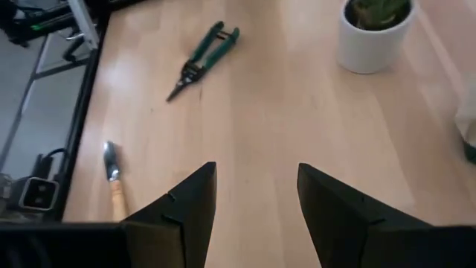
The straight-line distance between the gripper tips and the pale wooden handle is 28 cm.
